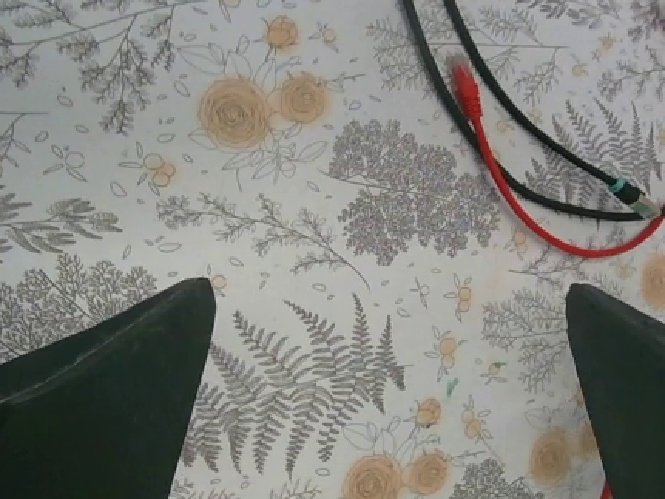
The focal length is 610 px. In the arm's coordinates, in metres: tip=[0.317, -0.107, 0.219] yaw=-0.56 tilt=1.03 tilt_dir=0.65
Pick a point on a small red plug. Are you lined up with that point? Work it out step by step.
Small red plug: at (469, 96)
Spot straight below the gripper: (198, 271)
Gap right in the image ≈ 0.167 m
Gap up in the image ≈ 0.114 m
Image right, in the arm's axes = (cos(yaw), sin(yaw)) = (cos(-0.56), sin(-0.56)) = (0.847, -0.531)
Image up, in the arm's axes = (-sin(yaw), cos(yaw)) = (0.531, 0.847)
Move = gap right × image right + gap up × image up = 0.167 × (0.847, -0.531) + 0.114 × (0.531, 0.847) = (0.202, 0.008) m
New position = tip + move = (0.317, -0.107) + (0.202, 0.008) = (0.519, -0.099) m
Length of the move = √(0.202² + 0.008²) = 0.202 m
Lined up (within 0.02 m)? 0.202 ≥ 0.02, so no
